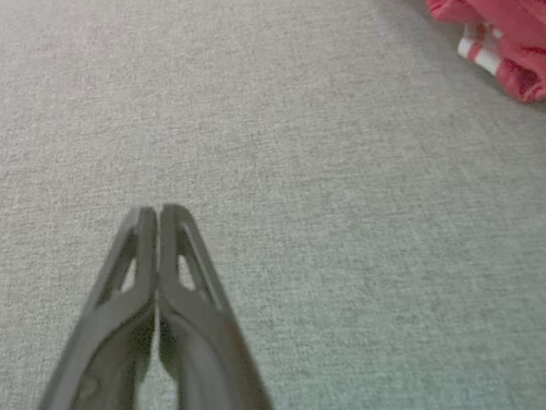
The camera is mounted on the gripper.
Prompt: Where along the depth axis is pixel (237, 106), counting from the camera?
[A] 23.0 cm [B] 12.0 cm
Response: [A]

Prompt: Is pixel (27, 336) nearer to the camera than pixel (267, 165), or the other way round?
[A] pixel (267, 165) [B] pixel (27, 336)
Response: [B]

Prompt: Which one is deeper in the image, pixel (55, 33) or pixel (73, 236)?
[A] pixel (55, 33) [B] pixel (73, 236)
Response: [A]

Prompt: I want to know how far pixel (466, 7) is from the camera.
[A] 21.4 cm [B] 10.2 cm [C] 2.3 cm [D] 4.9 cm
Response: [A]

